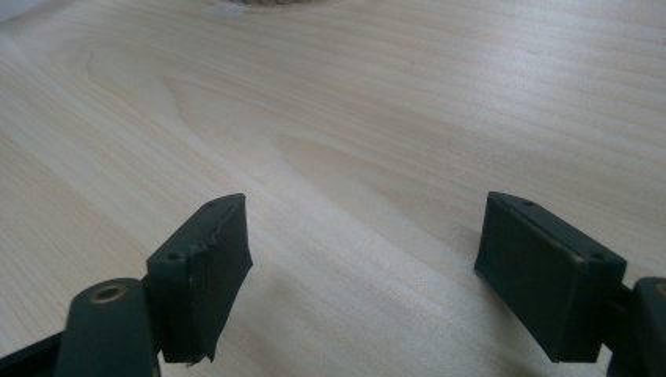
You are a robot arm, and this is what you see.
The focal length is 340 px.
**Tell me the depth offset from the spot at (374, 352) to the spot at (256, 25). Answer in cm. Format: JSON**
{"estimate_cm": 9.9}

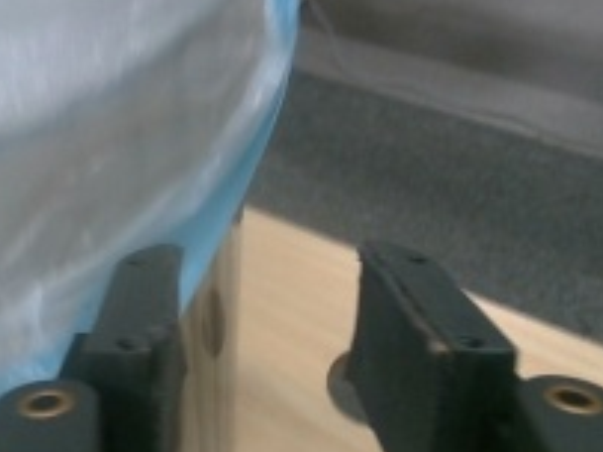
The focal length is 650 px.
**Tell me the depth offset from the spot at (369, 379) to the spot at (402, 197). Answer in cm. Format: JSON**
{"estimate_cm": 127.8}

